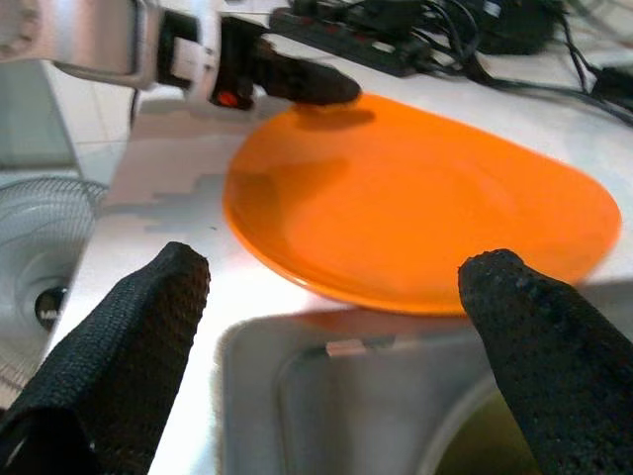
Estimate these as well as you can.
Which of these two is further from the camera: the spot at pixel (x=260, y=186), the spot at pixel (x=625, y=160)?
The spot at pixel (x=625, y=160).
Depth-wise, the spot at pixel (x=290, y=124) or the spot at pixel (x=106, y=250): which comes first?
The spot at pixel (x=106, y=250).
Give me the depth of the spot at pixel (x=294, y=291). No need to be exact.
185 millimeters.
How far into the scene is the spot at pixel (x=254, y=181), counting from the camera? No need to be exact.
237 millimeters.
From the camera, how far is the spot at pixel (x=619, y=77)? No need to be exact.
421 millimeters.
